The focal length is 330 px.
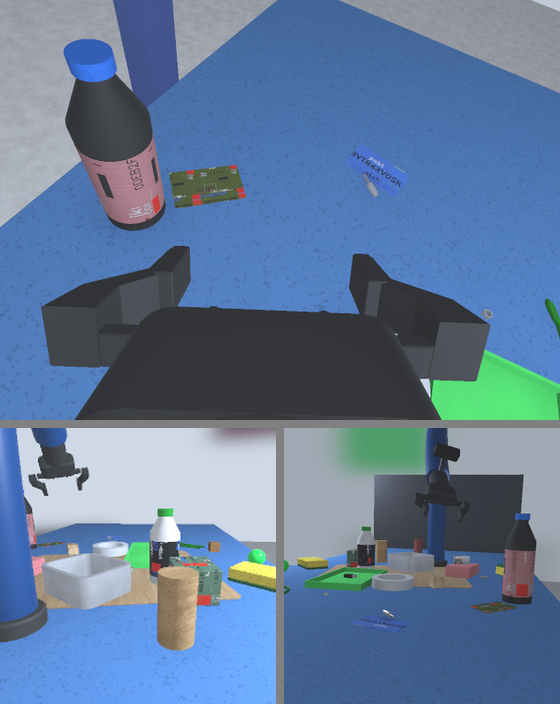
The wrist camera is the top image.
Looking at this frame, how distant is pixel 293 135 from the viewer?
19.41 inches

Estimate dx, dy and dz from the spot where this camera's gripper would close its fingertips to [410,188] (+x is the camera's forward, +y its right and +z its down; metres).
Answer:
(0.306, 0.192, -0.060)

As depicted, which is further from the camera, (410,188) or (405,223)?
(410,188)

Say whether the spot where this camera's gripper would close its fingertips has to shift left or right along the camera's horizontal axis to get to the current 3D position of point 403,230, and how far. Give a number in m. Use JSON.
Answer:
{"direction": "right", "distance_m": 0.165}

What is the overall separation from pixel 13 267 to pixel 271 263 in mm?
251

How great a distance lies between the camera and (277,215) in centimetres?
40.9

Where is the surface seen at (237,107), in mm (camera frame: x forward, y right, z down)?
(504, -64, -154)

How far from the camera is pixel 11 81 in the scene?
1490mm

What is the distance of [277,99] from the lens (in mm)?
532

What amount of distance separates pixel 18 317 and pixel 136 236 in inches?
4.79

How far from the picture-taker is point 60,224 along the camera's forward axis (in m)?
0.35

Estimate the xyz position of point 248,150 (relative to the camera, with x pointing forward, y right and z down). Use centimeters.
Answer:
(46.0, -4.3, -8.3)

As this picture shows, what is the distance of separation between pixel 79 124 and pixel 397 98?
0.52m

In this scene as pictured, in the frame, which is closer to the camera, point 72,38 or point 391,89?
point 391,89

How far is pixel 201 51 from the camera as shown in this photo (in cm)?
186.8

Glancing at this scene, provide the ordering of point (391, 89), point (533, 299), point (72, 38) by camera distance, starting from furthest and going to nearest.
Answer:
1. point (72, 38)
2. point (391, 89)
3. point (533, 299)

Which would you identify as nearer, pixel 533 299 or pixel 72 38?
pixel 533 299

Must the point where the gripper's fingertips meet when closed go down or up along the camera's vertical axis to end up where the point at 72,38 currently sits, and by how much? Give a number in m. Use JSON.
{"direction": "up", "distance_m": 0.917}

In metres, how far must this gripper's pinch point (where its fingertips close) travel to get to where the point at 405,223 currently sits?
0.32

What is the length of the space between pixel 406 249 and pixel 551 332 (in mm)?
186

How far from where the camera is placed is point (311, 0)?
2.441ft

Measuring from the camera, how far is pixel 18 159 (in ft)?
4.18

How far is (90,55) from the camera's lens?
0.22m

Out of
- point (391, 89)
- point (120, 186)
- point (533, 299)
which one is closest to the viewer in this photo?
point (120, 186)

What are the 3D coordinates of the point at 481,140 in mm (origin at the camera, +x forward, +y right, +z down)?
(569, 345, -117)

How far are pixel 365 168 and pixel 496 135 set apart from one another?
0.29m

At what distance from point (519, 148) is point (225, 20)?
2.01 metres
